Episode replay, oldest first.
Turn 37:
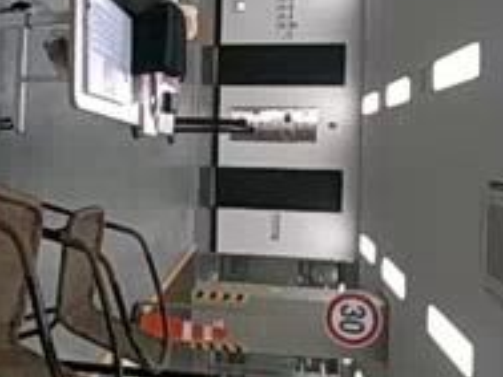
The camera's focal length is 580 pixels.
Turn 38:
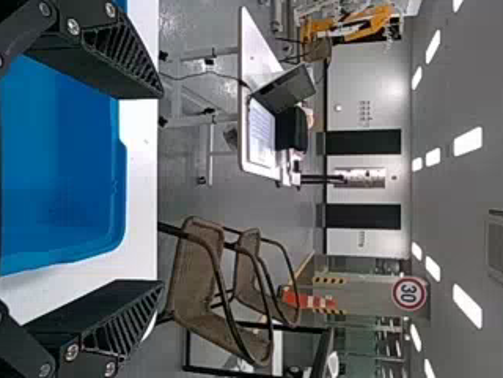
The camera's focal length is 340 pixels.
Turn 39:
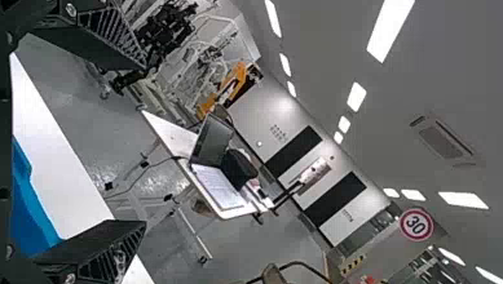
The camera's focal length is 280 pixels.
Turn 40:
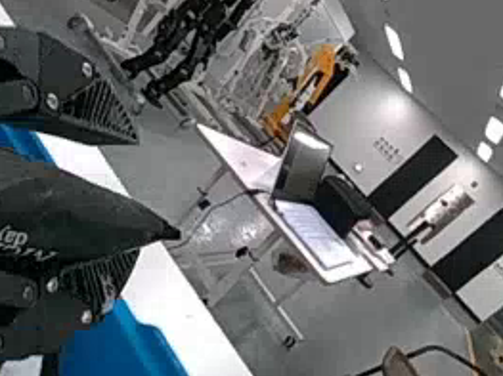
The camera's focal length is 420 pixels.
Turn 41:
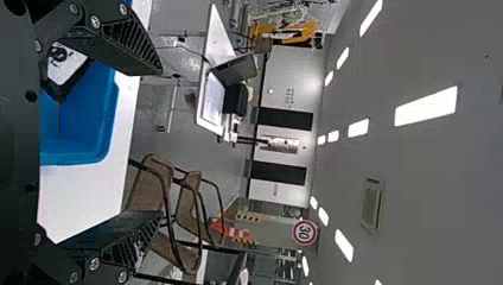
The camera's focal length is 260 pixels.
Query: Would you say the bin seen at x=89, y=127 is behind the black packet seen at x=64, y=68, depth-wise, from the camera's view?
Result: Yep.
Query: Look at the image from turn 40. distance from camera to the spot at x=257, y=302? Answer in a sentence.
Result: It's roughly 7 ft from the lens.
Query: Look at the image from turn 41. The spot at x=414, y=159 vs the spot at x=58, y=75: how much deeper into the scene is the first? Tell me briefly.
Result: By about 9 ft.
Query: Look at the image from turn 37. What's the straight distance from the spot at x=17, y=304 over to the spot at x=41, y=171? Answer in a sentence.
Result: I'd say 4 ft.
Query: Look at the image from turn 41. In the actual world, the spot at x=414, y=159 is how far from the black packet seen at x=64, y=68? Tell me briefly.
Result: Just about 12 ft.
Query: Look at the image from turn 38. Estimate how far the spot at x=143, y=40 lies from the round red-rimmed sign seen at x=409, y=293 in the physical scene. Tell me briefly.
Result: Approximately 16 ft.
